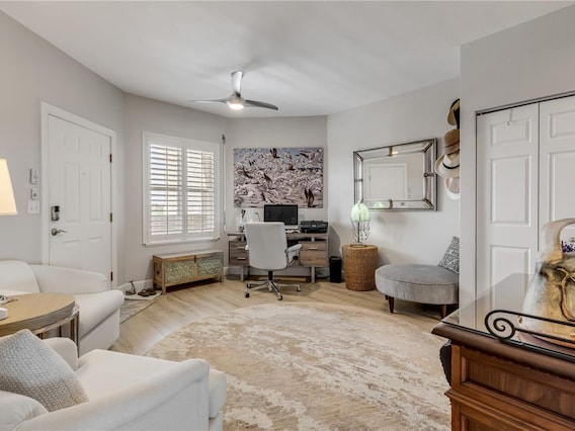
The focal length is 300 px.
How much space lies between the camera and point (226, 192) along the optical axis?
509 cm

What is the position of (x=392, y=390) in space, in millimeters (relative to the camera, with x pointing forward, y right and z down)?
(1870, 649, 1080)

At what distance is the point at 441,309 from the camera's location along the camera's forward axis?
10.2 feet

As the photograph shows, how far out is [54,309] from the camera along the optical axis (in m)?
1.63

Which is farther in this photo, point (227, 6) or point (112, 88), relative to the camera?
point (112, 88)

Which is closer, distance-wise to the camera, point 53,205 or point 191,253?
point 53,205

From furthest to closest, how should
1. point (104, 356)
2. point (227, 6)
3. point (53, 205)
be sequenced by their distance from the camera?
point (53, 205) → point (227, 6) → point (104, 356)

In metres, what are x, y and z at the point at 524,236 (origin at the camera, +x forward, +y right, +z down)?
(2.49, 1.96, 0.17)

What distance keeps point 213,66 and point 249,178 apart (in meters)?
2.13

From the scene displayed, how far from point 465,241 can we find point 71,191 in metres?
3.89

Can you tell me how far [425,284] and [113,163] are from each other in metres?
3.83

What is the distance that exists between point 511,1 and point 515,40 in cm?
42

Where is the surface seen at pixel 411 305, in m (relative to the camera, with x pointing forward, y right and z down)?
(3.56, 1.46, 1.06)

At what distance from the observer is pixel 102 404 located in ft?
2.67

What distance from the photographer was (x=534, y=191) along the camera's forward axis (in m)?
2.44

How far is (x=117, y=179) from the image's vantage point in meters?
3.91

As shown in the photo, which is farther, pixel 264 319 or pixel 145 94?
pixel 145 94

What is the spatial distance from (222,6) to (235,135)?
2909 mm

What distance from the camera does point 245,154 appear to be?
5.07 metres

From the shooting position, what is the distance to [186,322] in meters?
3.06

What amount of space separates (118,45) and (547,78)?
361 cm

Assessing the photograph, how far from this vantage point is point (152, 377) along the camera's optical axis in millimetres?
977

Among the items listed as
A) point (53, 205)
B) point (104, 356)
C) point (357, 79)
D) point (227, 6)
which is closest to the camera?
point (104, 356)
